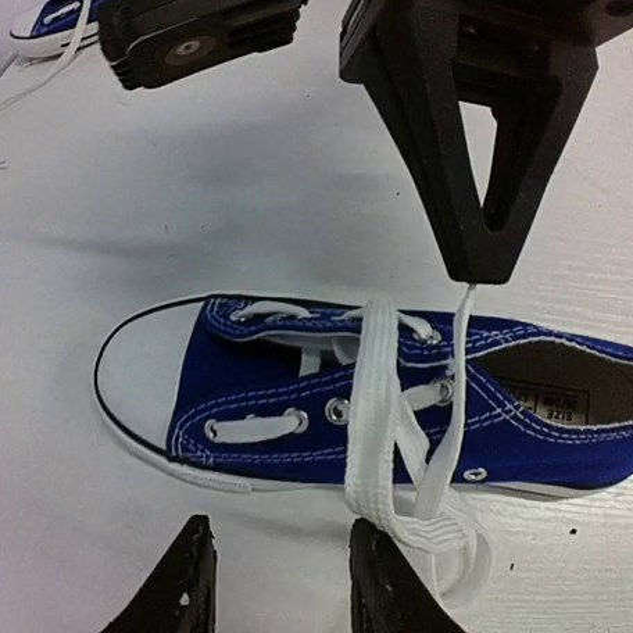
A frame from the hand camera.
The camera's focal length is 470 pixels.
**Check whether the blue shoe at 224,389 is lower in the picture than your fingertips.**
No.

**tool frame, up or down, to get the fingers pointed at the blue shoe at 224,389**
Move down.

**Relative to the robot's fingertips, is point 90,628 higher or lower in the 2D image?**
In the 2D image, point 90,628 appears lower than the robot's fingertips.

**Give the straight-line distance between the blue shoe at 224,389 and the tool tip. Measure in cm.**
Close to 8.9 centimeters.

